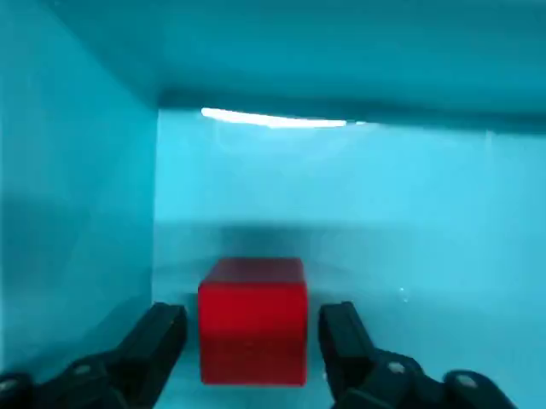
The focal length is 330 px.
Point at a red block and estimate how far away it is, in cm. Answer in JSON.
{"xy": [253, 349], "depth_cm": 14.8}
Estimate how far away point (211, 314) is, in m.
0.147
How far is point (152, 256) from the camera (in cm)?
19.7
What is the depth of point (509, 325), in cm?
19.6
